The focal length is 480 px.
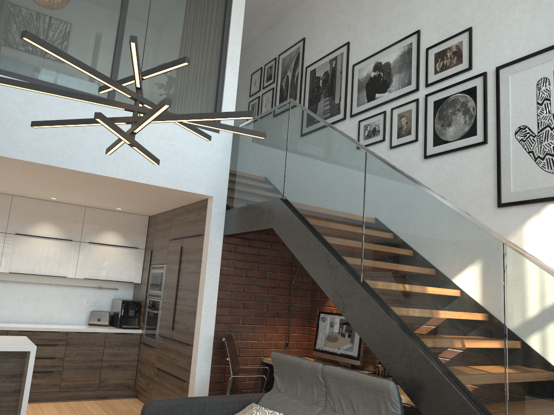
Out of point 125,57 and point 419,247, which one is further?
point 125,57

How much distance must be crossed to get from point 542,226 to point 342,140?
1579mm

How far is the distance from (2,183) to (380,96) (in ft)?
13.8

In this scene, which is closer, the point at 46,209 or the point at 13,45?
the point at 13,45

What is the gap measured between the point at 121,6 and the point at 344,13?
8.83 feet

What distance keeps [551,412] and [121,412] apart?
15.3 feet

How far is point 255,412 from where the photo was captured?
3.32 metres

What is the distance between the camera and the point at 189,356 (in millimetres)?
4939

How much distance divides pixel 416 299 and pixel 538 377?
2.59 ft

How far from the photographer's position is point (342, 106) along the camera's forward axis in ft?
18.6

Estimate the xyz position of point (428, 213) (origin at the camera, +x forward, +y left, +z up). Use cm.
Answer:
(290, -92, -3)

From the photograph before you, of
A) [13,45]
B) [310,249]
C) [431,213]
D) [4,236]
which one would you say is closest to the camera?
[431,213]

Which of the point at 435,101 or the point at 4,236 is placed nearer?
the point at 435,101

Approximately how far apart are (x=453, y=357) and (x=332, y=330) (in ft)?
7.99

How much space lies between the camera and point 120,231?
6.57 meters

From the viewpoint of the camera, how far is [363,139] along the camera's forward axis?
5.25 m

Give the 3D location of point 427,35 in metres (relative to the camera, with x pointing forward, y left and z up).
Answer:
(4.72, -1.48, 1.70)

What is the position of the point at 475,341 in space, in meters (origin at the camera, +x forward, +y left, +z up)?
(2.51, -1.04, -0.70)

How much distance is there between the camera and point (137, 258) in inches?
262

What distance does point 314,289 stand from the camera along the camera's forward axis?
5581 mm

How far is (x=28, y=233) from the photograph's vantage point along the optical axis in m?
5.95

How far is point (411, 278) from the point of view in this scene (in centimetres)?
293

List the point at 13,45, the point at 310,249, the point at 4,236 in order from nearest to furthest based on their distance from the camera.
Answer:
1. the point at 310,249
2. the point at 13,45
3. the point at 4,236
